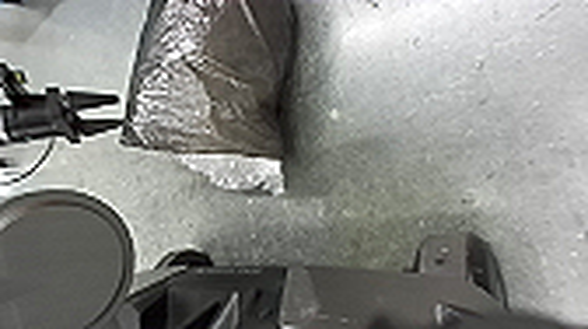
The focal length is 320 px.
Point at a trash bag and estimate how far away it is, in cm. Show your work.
Location: (215, 50)
Endpoints: (131, 82), (278, 96)
Span in pixels = √((278 − 131)² + (96 − 82)²) = 148 px
Physical span ≈ 21.3 cm
Depth = focal length × physical span ÷ span in pixels = 320 × 21.3 ÷ 148 = 46.1 cm
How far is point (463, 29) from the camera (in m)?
0.411
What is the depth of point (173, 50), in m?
0.436
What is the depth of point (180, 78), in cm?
43.7
